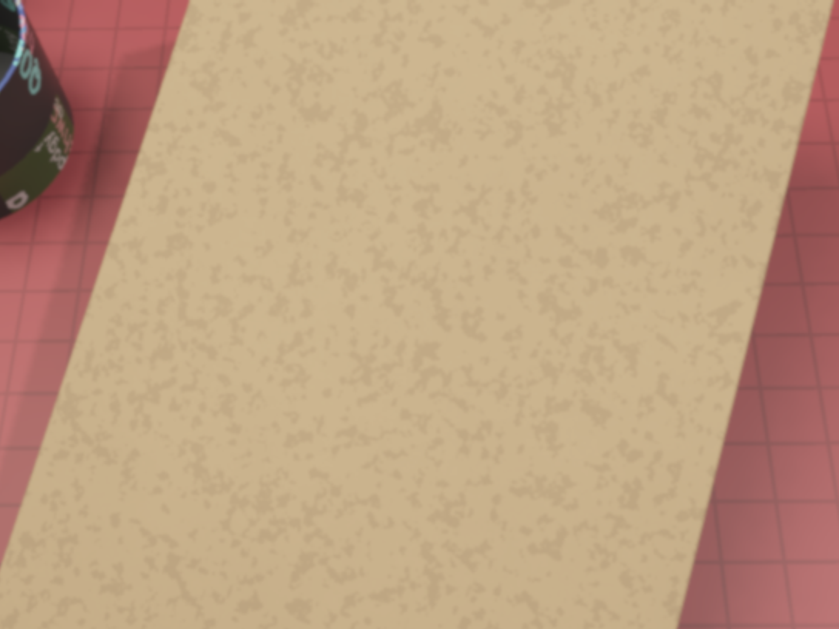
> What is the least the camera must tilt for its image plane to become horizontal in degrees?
26°
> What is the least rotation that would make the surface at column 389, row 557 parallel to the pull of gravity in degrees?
75°
